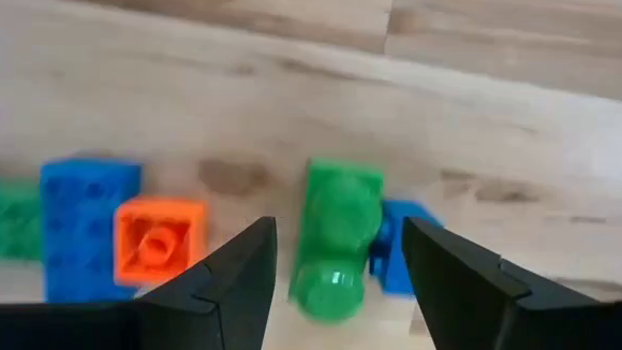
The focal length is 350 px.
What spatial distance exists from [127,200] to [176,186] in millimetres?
22

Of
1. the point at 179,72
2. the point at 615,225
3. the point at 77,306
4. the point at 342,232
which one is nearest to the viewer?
the point at 77,306

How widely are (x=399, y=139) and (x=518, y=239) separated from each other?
81 millimetres

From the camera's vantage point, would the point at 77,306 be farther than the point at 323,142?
No

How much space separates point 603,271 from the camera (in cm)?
17.9

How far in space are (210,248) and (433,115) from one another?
0.123 meters

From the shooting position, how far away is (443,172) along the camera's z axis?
0.166 meters

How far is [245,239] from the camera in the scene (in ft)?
0.287

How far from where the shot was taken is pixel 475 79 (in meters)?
0.157

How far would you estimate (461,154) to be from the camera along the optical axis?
0.539ft

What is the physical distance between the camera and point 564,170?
16.7 cm

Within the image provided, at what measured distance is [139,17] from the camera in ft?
0.485

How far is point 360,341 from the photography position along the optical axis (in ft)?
0.605

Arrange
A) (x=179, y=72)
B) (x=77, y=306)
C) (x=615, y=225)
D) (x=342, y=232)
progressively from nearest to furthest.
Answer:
(x=77, y=306), (x=342, y=232), (x=179, y=72), (x=615, y=225)

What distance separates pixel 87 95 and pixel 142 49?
1.27 inches

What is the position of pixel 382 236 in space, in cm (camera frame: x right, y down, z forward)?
(2.9, 2.5, 14.3)

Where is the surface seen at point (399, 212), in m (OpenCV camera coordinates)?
(0.037, 0.016, 0.148)

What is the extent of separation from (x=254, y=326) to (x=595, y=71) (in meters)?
0.183

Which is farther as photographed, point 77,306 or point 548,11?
point 548,11

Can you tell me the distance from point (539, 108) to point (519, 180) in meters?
0.035

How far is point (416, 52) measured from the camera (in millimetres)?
154

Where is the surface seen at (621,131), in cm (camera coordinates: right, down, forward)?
(14.8, -2.1, 16.4)

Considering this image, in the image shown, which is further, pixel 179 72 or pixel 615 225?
pixel 615 225
